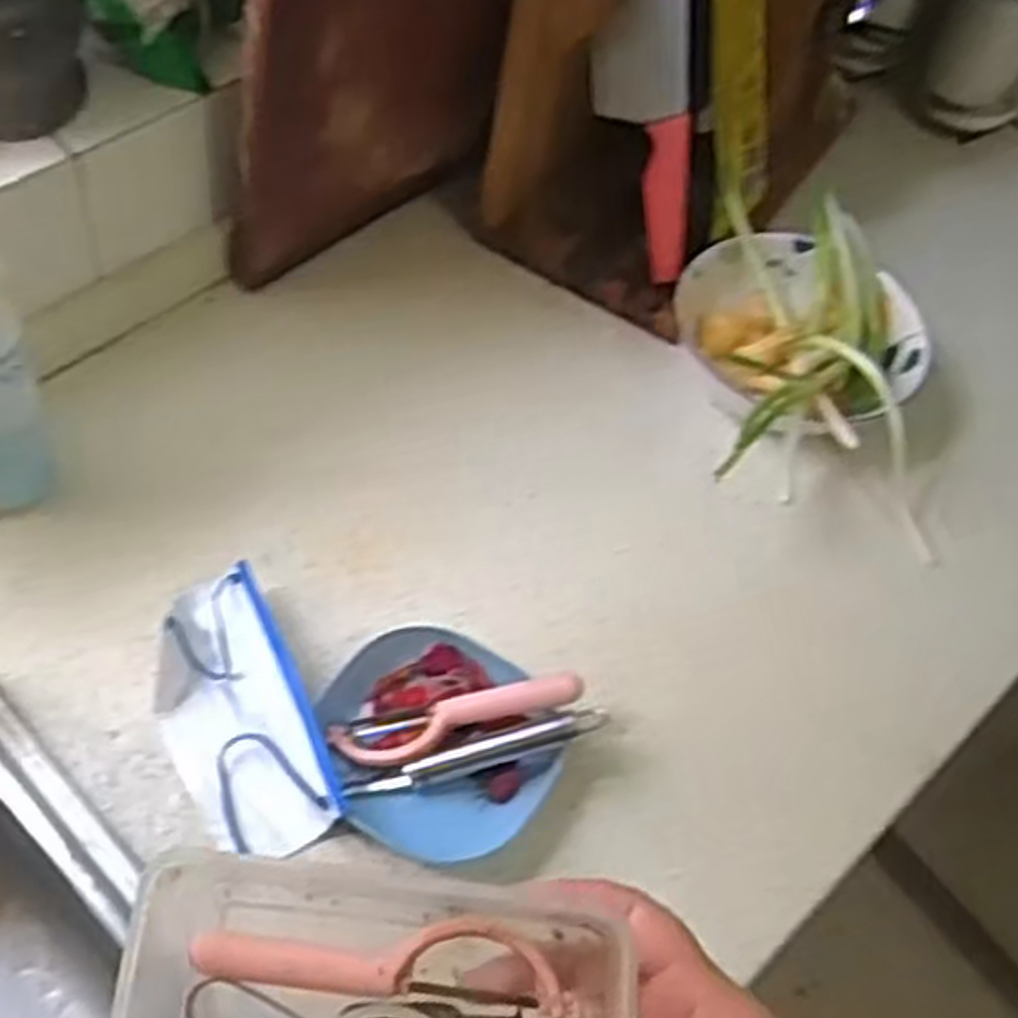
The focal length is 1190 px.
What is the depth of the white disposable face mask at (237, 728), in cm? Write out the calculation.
Endpoints: (189, 591), (295, 854)
Real span ~ 16.2 cm
Span in pixels = sqrt((295 - 189)**2 + (854 - 591)**2) = 284 px
Distance from the camera = focal length * real span / span in pixels = 1190 * 16.2 / 284 = 67.9 cm
